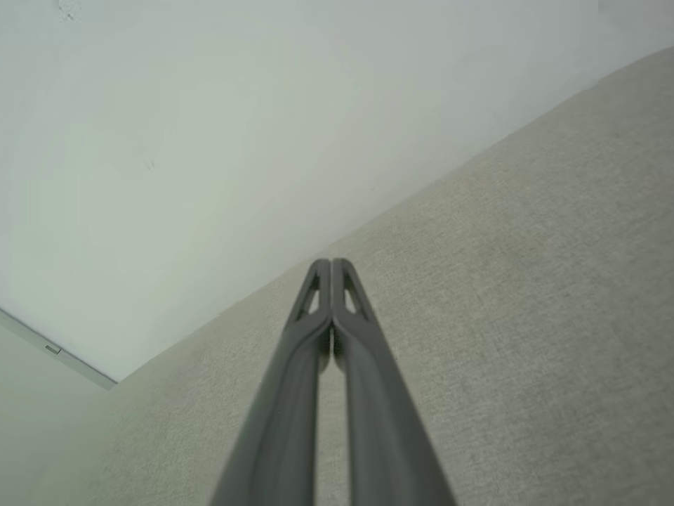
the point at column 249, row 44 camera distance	20.7 in
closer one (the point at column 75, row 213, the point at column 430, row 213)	The point at column 430, row 213
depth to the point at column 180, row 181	25.4 in
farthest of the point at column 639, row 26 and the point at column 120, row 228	The point at column 120, row 228
